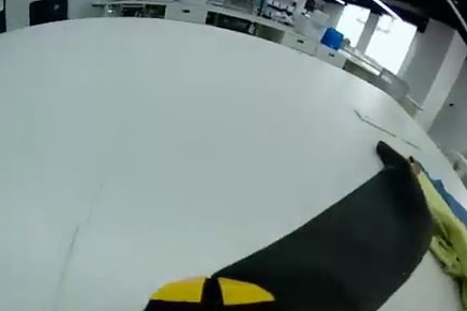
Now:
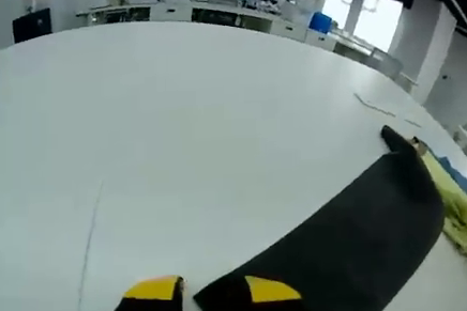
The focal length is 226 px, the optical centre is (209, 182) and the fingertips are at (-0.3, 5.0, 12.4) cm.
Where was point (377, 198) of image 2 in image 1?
[370, 212]
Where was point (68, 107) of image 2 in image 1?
[75, 92]
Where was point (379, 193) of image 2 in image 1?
[372, 208]
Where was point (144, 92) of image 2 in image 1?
[147, 87]
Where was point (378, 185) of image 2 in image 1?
[372, 200]
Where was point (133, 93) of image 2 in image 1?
[137, 86]
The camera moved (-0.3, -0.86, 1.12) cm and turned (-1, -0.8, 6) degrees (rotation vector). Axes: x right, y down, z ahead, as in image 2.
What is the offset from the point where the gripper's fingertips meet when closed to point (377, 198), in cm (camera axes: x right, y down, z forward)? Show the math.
In image 1: (370, 212)
Lens distortion: too large to triangulate
Estimated depth ≈ 18.5 cm
Right of the camera ≈ 17.5 cm
Down from the camera ≈ 1.6 cm
Offset = (right, down, depth) - fingertips = (17.5, 1.6, 18.5) - (-0.3, 5.0, 12.4) = (17.8, -3.4, 6.1) cm
Would the fingertips close on that exact spot? no
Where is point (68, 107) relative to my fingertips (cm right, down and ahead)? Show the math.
In image 1: (75, 92)
Lens distortion: too large to triangulate
Estimated depth ≈ 23.8 cm
Right of the camera ≈ -18.3 cm
Down from the camera ≈ -9.8 cm
Offset = (right, down, depth) - fingertips = (-18.3, -9.8, 23.8) - (-0.3, 5.0, 12.4) = (-18.0, -14.8, 11.4) cm
Would the fingertips close on that exact spot? no
